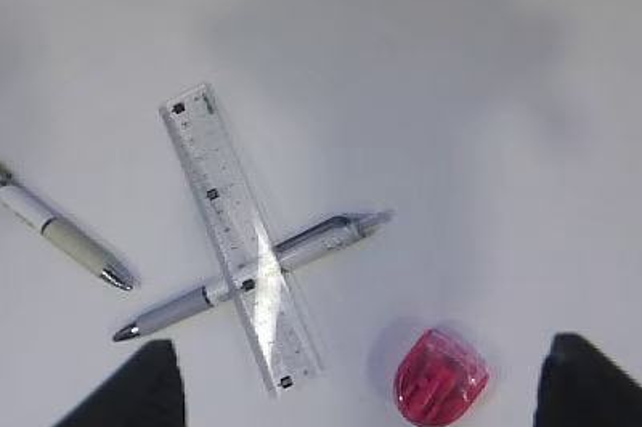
Question: check: width of the pink sharpener < 7.9 cm?
Answer: yes

Question: In three-dimensional space, how far apart are the grey pen seen at (188,305) and the pink sharpener seen at (440,378), in centimetres?
Answer: 12.9 cm

Question: Estimate the distance between the camera and the pink sharpener. Use centimetres.
Answer: 36.4 cm

Question: Find the depth of the grey pen. Use centimetres.
Answer: 39.1 cm

